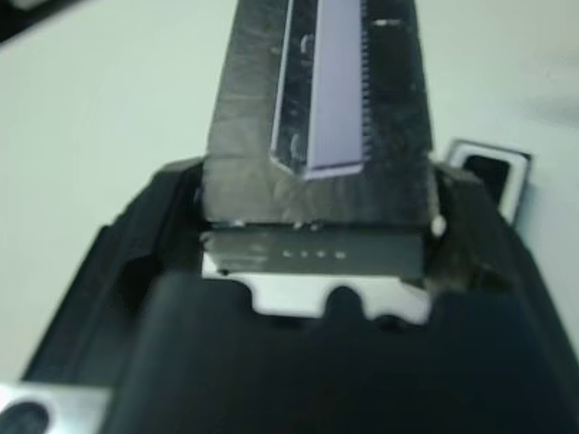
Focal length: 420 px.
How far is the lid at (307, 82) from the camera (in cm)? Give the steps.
Physical size ≈ 5.4 cm
Endpoints: (221, 82), (423, 82)
Size in the image = 423 − 221 = 202 px
Depth = focal length × physical size ÷ size in the image = 420 × 5.4 ÷ 202 = 11.2 cm
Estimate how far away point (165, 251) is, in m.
0.08
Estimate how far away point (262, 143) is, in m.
0.10
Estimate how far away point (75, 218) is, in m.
0.29
